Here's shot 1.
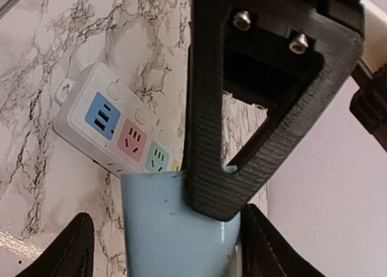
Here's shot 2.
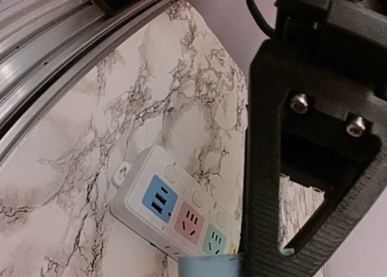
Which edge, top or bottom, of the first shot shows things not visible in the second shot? bottom
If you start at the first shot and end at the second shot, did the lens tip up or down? up
